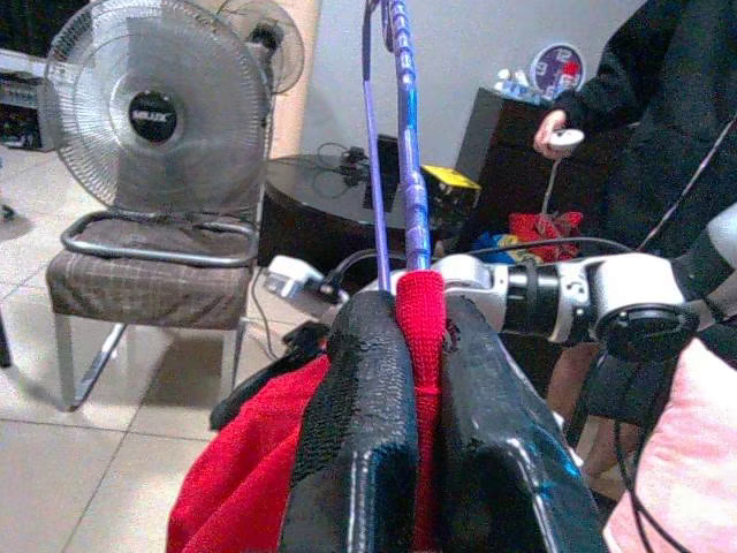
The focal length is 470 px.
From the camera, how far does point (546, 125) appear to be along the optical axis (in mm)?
955

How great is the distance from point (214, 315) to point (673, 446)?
0.896 metres

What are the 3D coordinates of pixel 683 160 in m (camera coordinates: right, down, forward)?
(0.529, -0.206, 0.796)

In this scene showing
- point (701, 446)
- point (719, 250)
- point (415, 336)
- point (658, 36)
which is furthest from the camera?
point (658, 36)

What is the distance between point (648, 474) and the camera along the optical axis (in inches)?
25.22

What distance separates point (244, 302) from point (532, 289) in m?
0.851

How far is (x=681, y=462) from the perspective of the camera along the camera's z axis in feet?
2.020

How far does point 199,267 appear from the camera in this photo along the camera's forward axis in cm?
107.1

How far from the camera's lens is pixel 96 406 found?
1155 mm

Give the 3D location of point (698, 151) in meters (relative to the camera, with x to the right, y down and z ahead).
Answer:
(0.543, -0.217, 0.779)

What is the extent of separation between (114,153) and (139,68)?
18.9 cm

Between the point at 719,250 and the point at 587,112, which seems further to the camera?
the point at 587,112

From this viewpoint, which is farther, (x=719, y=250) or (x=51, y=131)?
(x=51, y=131)

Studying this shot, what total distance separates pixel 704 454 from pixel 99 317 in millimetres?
1109

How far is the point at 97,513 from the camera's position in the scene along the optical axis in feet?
3.085

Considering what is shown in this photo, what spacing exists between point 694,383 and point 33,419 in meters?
1.323

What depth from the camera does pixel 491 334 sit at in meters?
0.077

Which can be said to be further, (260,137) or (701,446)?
(260,137)

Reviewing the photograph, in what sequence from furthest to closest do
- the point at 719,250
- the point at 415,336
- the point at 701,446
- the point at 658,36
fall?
1. the point at 658,36
2. the point at 701,446
3. the point at 719,250
4. the point at 415,336

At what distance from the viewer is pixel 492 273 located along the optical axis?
0.375m

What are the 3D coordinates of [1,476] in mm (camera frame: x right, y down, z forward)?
(-765, 401, 962)

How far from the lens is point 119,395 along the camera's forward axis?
1200 millimetres

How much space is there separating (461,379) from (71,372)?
124.5 cm
